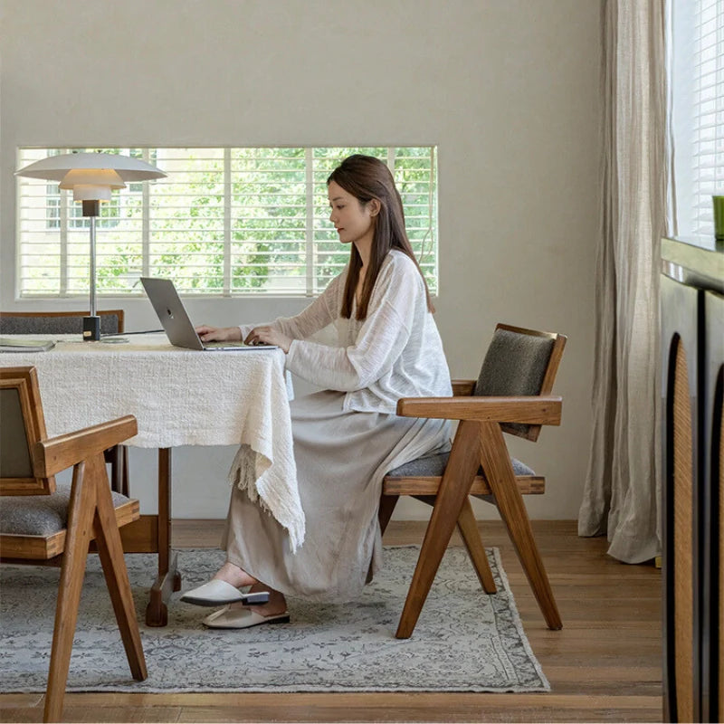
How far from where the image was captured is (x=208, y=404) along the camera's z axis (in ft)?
8.72

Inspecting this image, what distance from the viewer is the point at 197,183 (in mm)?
4449

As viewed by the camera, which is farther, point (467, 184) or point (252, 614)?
point (467, 184)

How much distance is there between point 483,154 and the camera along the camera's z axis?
431 centimetres

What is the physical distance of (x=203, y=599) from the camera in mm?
2820

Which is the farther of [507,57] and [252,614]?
[507,57]

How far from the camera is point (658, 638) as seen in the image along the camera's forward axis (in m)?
2.77

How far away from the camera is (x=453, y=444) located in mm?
2752

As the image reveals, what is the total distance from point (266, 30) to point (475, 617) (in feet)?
8.41

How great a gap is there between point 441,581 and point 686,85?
1.90 m

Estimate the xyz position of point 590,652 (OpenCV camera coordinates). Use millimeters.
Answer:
(581, 737, 2680)

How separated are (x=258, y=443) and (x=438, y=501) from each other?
1.64 feet

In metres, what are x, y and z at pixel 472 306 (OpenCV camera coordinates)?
(0.46, -0.23, 4.35)

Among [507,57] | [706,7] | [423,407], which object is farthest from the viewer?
[507,57]

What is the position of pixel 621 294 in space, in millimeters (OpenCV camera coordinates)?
(942, -245, 3830)

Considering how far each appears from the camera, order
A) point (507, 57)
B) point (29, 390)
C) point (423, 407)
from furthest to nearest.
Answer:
point (507, 57), point (423, 407), point (29, 390)

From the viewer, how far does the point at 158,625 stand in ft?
9.48

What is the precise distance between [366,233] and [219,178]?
154 centimetres

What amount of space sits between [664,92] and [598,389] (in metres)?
1.16

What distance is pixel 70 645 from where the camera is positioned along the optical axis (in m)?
2.18

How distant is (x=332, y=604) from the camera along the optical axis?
2.99 m

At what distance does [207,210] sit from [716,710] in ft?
11.8

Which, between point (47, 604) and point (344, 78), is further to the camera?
point (344, 78)
